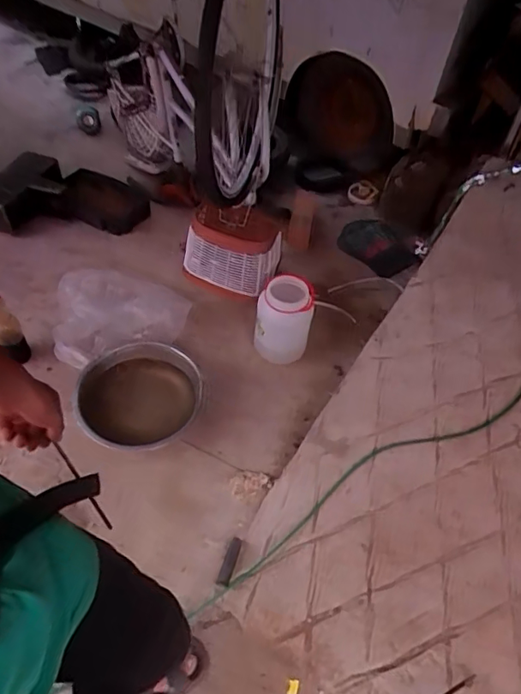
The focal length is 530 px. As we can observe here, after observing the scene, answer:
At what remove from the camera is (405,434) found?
1535mm

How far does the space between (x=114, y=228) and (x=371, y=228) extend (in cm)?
114.0

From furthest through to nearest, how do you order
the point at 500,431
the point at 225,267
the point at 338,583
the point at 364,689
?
1. the point at 225,267
2. the point at 500,431
3. the point at 338,583
4. the point at 364,689

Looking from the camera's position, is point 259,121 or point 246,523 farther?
point 259,121

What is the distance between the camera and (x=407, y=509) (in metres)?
1.44

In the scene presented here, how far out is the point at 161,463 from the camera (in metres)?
1.51

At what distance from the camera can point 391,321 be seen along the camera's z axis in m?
1.71

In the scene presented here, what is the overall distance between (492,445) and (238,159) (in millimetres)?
1175

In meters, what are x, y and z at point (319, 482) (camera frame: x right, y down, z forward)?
(0.164, 0.379, 1.493)

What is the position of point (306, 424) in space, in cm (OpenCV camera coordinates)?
(14.5, 24.5, 168.7)

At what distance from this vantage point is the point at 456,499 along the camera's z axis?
1.45 metres

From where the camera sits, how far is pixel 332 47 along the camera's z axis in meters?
2.52

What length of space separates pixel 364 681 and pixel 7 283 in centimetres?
173.8

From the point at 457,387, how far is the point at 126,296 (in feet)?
3.78

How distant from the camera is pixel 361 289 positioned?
2.14 meters

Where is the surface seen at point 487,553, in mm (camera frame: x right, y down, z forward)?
(584, 531, 1378)

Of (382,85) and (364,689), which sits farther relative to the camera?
(382,85)

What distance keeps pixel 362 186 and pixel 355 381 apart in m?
1.40

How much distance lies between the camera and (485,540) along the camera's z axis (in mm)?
1394

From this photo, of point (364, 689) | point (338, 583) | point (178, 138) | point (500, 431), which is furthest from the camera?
point (178, 138)

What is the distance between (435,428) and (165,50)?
1.57 metres

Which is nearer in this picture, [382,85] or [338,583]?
[338,583]

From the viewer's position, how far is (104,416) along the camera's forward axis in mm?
1603
